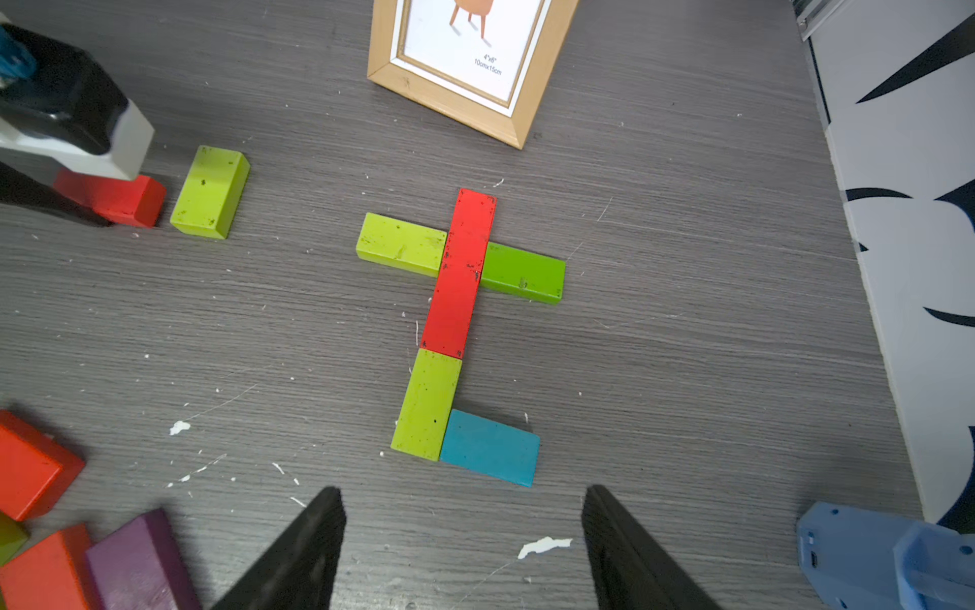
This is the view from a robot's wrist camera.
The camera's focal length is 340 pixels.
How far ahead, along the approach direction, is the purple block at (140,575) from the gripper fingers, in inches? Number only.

1.3

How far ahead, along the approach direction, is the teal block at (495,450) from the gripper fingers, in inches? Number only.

3.4

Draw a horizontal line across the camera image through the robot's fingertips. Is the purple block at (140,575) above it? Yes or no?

no

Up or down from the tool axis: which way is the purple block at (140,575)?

down

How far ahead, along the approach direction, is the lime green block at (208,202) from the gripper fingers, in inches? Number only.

6.9

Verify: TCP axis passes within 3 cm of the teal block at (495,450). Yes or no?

no

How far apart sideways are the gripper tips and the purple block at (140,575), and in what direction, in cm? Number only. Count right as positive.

-16.8

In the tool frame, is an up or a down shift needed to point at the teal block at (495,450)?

down

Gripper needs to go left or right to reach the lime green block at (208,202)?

left

